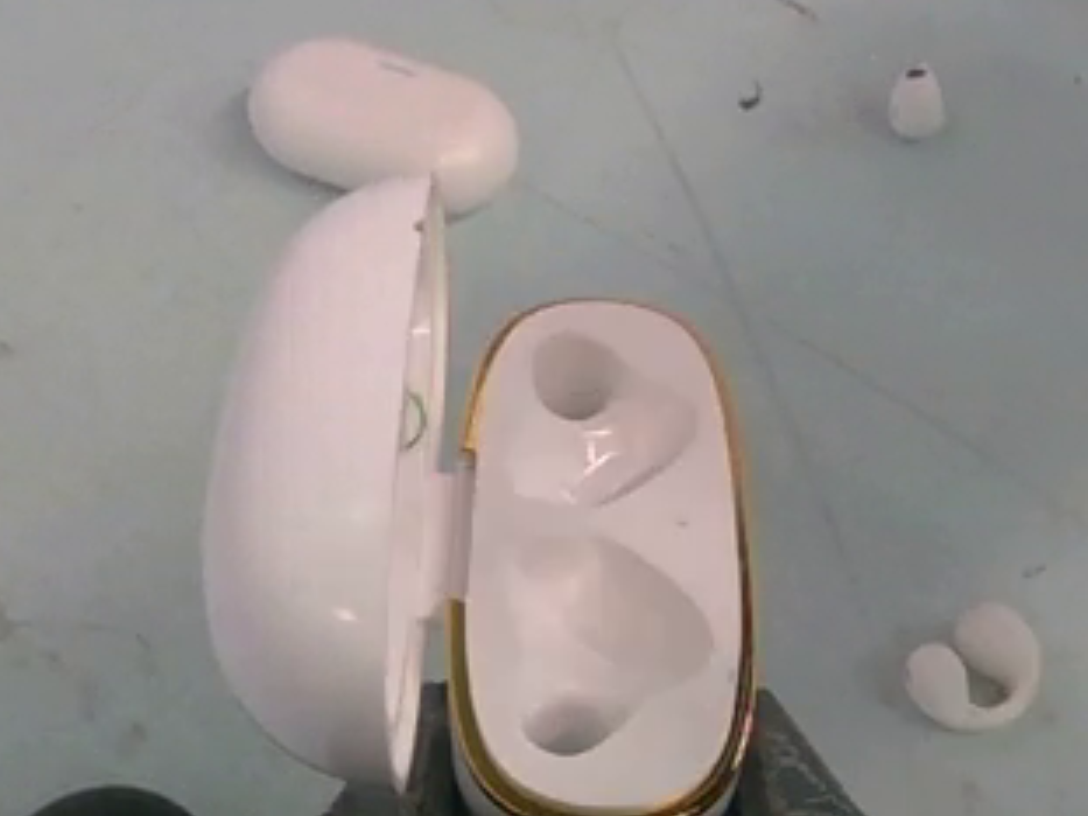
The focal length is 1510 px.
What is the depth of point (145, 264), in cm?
35.1
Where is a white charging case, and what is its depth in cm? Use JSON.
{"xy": [568, 537], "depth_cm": 11.7}
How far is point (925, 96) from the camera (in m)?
0.402
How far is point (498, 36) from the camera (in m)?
0.414
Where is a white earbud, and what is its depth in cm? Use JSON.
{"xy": [991, 649], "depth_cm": 30.3}
